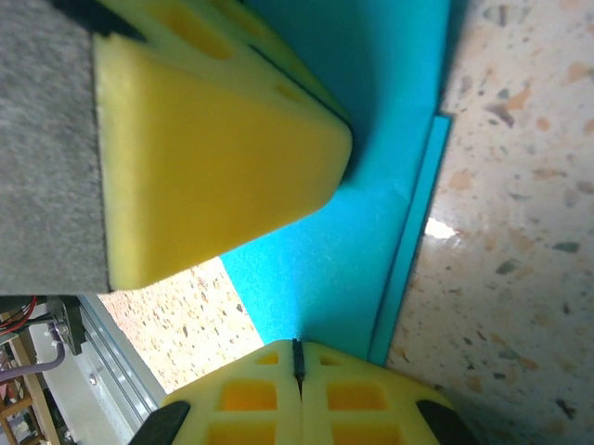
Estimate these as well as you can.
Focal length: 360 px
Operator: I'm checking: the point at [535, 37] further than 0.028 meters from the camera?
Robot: Yes
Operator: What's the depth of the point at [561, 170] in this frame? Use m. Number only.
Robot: 0.045
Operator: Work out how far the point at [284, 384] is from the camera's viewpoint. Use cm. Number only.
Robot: 6.9
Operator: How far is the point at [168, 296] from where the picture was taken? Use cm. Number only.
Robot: 15.0
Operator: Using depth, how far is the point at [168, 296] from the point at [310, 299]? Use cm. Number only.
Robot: 8.8
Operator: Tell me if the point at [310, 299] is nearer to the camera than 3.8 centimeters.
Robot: No
